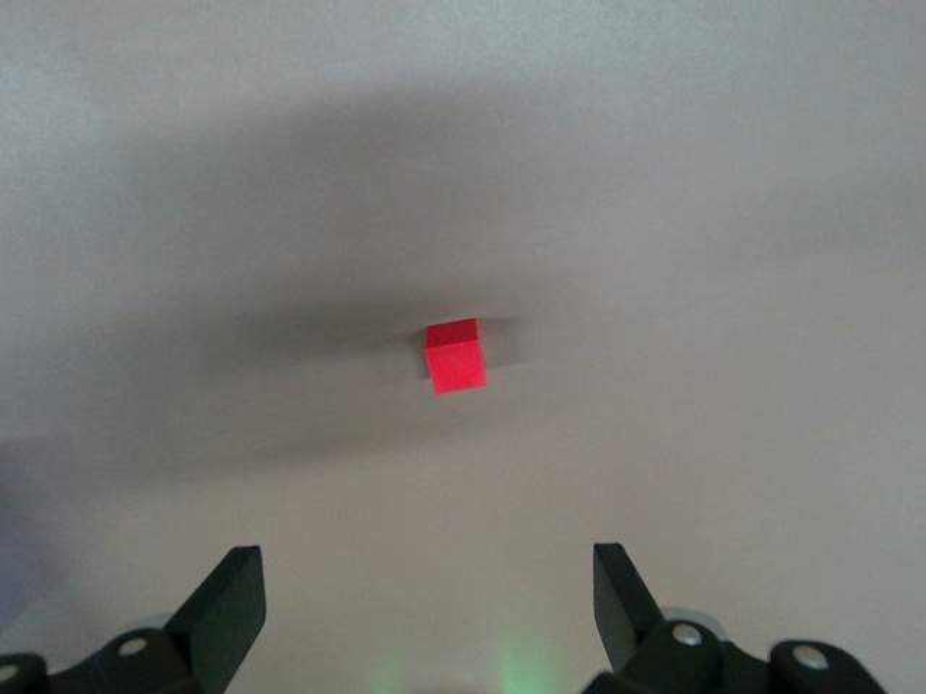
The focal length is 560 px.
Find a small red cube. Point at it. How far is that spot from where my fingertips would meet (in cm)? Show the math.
Where the fingertips would meet: pixel (429, 553), depth ≈ 16.4 cm
Small red cube: pixel (452, 346), depth ≈ 35.8 cm
Forward = object depth − fingertip depth = 35.8 − 16.4 = 19.4 cm
Right of the fingertips ≈ 0.2 cm
Down from the fingertips ≈ -6.2 cm
Distance = √(forward² + right² + down²) = √(19.4² + 0.2² + (-6.2)²) = 20.4 cm
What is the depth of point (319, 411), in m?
0.42
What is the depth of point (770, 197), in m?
0.35
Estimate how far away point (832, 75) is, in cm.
31.8
